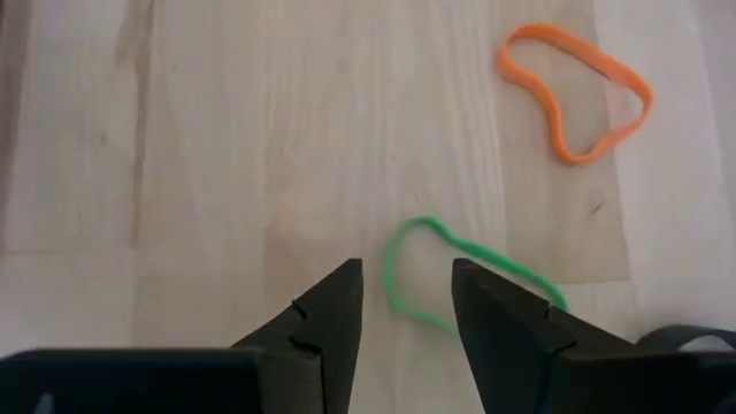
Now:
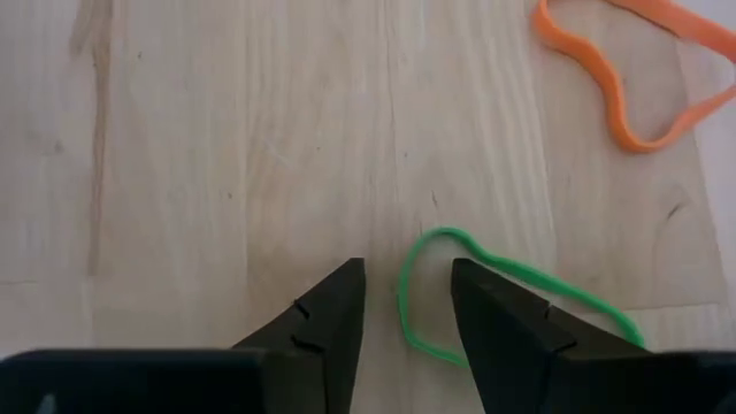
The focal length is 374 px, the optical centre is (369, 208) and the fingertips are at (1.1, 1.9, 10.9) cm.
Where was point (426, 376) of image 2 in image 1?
[408, 334]
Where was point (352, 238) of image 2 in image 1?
[349, 223]
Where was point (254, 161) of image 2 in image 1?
[271, 159]
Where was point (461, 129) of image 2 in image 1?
[438, 140]
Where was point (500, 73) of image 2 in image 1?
[470, 97]
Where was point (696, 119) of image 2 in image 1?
[615, 141]
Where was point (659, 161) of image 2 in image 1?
[586, 171]
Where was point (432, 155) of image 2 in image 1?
[415, 159]
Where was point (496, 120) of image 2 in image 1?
[465, 134]
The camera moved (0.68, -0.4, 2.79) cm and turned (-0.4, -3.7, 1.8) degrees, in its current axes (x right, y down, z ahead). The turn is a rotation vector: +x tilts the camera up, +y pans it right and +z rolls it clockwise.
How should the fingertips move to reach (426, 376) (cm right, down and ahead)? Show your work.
Same point in image 1: (408, 334)
Lens distortion: small
Corrected for the turn = (408, 334) rotated by (0.4, 3.7, -1.8) degrees = (436, 331)
Shift in y = 331 - 376 = -45 px
Pixels from centre = 331 - 208 = 123 px
Depth = (focal length * move down - pixels from centre * move ahead) / shift = (374 * (-0.4) - 123 * 2.79) / (-45) = (-149.6 - 343.17) / (-45) = -492.77 / (-45) = 11.0 cm
Right of the camera = (x - centre x) * depth / focal length = (426 - 369) * 11.0 / 374 = 1.7 cm
Down from the camera = (y - centre y) * depth / focal length = (376 - 208) * 11.0 / 374 = 4.9 cm
From the fingertips = (right, down, depth) - fingertips = (1.7, 4.9, 11.0) - (1.1, 1.9, 10.9) = (0.6, 3.0, 0.1) cm
If I closed now, would that point be between the fingertips? no
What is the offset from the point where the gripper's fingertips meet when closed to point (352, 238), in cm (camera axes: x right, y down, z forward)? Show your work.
Same point in image 1: (349, 223)
Lens distortion: small
Corrected for the turn = (349, 223) rotated by (0.4, 3.7, -1.8) degrees = (374, 221)
Shift in x = 374 - 352 = 22 px
Pixels from centre = 374 - 369 = 5 px
Depth = (focal length * move right - pixels from centre * move ahead) / shift = (374 * 0.68 - 5 * 2.79) / 22 = (254.32 - 13.95) / 22 = 240.37 / 22 = 10.9 cm
Right of the camera = (x - centre x) * depth / focal length = (352 - 369) * 10.9 / 374 = -0.5 cm
Down from the camera = (y - centre y) * depth / focal length = (238 - 208) * 10.9 / 374 = 0.9 cm
From the fingertips = (right, down, depth) - fingertips = (-0.5, 0.9, 10.9) - (1.1, 1.9, 10.9) = (-1.6, -1.0, 0.0) cm
If I closed now, would that point be between the fingertips? yes
